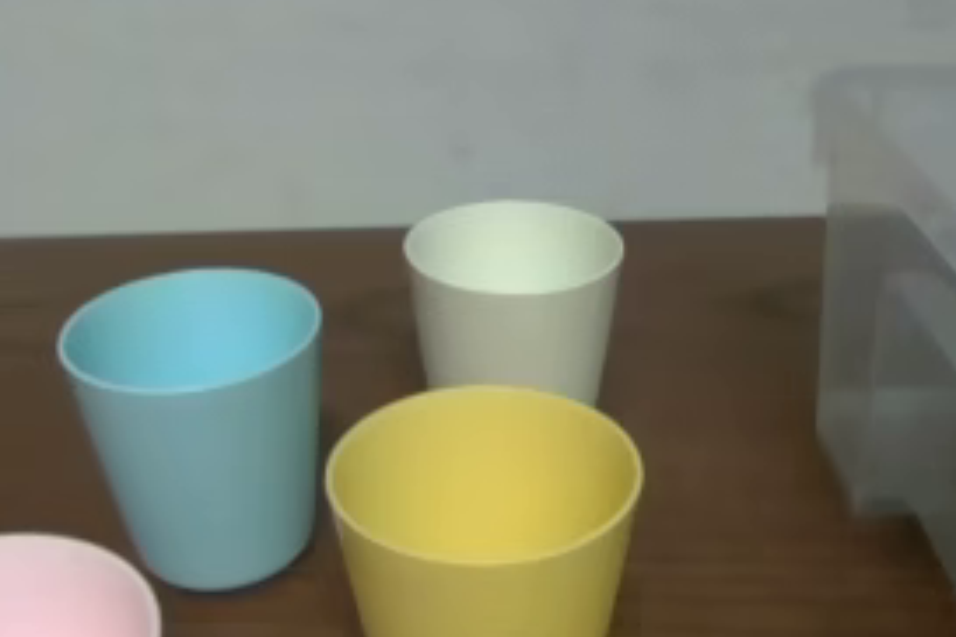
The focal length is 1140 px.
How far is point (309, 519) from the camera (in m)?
0.372
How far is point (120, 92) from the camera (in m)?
0.552
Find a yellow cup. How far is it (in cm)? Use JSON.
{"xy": [481, 477], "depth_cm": 31.8}
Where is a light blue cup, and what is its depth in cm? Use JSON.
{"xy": [183, 351], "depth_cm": 36.3}
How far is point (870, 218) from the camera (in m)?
0.337
